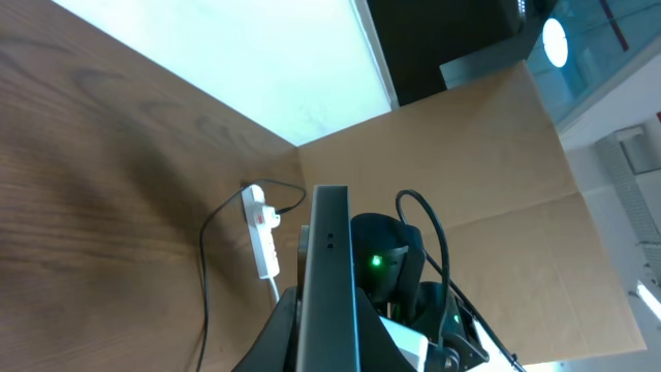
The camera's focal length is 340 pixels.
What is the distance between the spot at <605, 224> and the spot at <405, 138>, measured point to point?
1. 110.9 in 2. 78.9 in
1

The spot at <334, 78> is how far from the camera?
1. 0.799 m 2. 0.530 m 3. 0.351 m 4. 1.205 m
1

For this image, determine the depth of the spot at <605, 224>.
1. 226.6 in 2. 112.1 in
2

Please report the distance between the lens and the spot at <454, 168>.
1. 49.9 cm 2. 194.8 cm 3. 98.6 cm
3

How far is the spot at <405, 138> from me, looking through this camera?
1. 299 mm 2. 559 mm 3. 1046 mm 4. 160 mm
3

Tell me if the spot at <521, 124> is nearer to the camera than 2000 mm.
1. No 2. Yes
2

